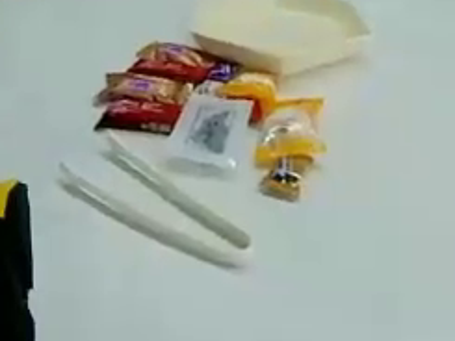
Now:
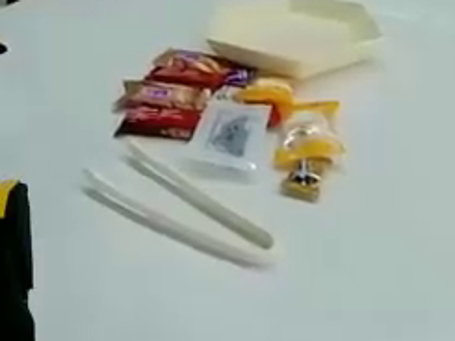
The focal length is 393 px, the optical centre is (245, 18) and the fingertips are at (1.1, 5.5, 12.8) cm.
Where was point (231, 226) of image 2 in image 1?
[207, 224]
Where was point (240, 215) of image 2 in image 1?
[217, 214]
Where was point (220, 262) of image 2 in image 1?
[197, 261]
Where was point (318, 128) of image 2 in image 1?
[300, 126]
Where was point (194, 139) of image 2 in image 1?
[173, 134]
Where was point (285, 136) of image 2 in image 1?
[266, 133]
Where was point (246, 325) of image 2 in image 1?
[221, 326]
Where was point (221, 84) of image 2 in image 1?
[204, 78]
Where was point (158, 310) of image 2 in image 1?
[133, 309]
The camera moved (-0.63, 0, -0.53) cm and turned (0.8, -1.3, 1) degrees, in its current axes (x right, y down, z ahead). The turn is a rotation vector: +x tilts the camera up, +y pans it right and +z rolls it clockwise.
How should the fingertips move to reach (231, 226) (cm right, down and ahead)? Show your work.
Match in image 1: (207, 224)
Lens distortion: large, but it mostly cancels out here
With the camera's turn undone = (207, 224) rotated by (-0.8, 1.3, -1) degrees = (219, 231)
Shift in x = 219 - 231 = -12 px
Pixels from centre = 219 - 245 = -26 px
Depth = (focal length * move right - pixels from centre * move ahead) / shift = (393 * (-0.63) - (-26) * (-0.53)) / (-12) = (-247.59 - 13.78) / (-12) = -261.37 / (-12) = 21.8 cm
Right of the camera ≈ -0.9 cm
Down from the camera ≈ 12.8 cm
Offset = (right, down, depth) - fingertips = (-0.9, 12.8, 21.8) - (1.1, 5.5, 12.8) = (-2.0, 7.3, 9.0) cm
Between the fingers? no
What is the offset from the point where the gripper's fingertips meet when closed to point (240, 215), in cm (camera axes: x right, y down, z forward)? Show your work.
Match in image 1: (217, 214)
Lens distortion: too large to triangulate
Estimated depth ≈ 22.2 cm
Right of the camera ≈ -0.3 cm
Down from the camera ≈ 12.3 cm
Offset = (right, down, depth) - fingertips = (-0.3, 12.3, 22.2) - (1.1, 5.5, 12.8) = (-1.4, 6.8, 9.4) cm
Between the fingers? no
